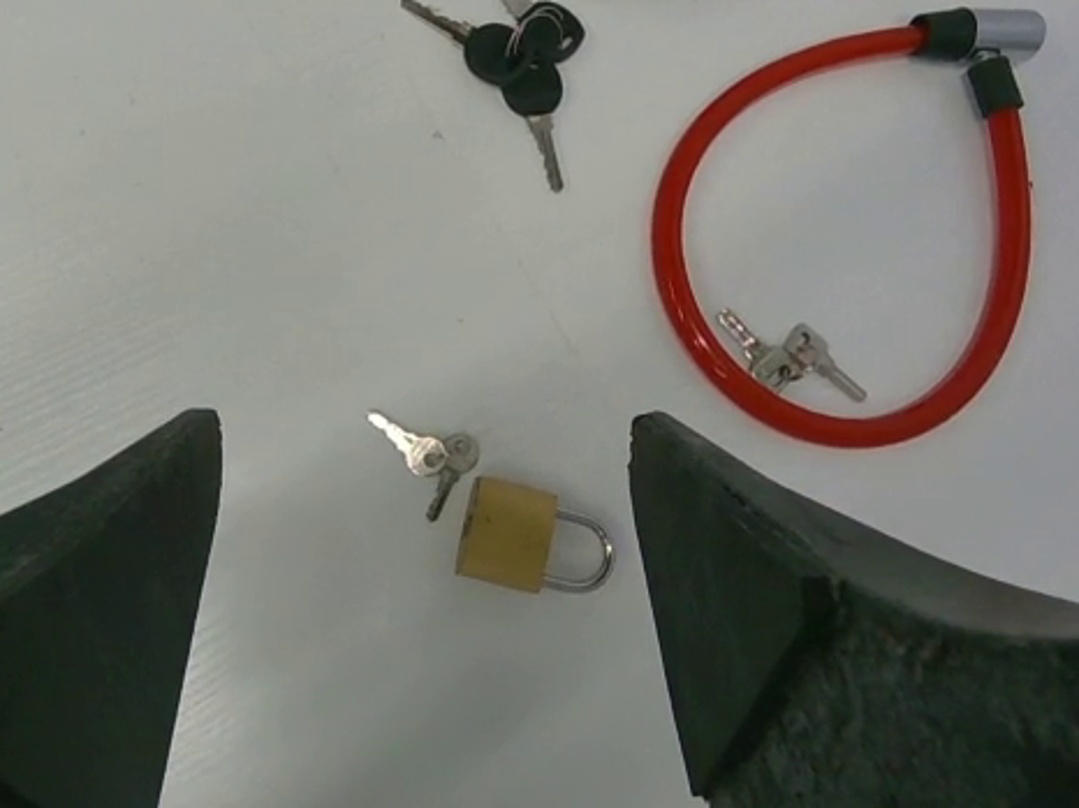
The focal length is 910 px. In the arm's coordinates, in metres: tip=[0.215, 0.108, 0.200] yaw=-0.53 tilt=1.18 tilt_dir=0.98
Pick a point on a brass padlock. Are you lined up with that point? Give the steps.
Brass padlock: pixel (510, 519)
Going straight down, the gripper lands at: (344, 529)
Offset right in the picture ≈ 0.059 m
Offset up in the picture ≈ 0.003 m
Picture right, in the arm's axes = (cos(yaw), sin(yaw)) = (cos(-0.53), sin(-0.53)) = (0.863, -0.506)
Picture up, in the arm's axes = (-sin(yaw), cos(yaw)) = (0.506, 0.863)
Move = offset right · picture right + offset up · picture up = 0.059 · (0.863, -0.506) + 0.003 · (0.506, 0.863) = (0.052, -0.027) m
New position = tip + move = (0.215, 0.108) + (0.052, -0.027) = (0.267, 0.081) m
Length of the move = √(0.052² + (-0.027)²) = 0.059 m
Lined up (within 0.02 m)? 0.059 ≥ 0.02, so no
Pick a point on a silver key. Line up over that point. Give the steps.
Silver key: pixel (459, 445)
Going straight down, the gripper lands at: (344, 529)
Offset right in the picture ≈ 0.043 m
Offset up in the picture ≈ 0.032 m
Picture right, in the arm's axes = (cos(yaw), sin(yaw)) = (cos(-0.53), sin(-0.53)) = (0.863, -0.506)
Picture up, in the arm's axes = (-sin(yaw), cos(yaw)) = (0.506, 0.863)
Move = offset right · picture right + offset up · picture up = 0.043 · (0.863, -0.506) + 0.032 · (0.506, 0.863) = (0.053, 0.006) m
New position = tip + move = (0.215, 0.108) + (0.053, 0.006) = (0.268, 0.114) m
Length of the move = √(0.053² + 0.006²) = 0.053 m
Lined up before the move (within 0.02 m)? 0.053 ≥ 0.02, so no
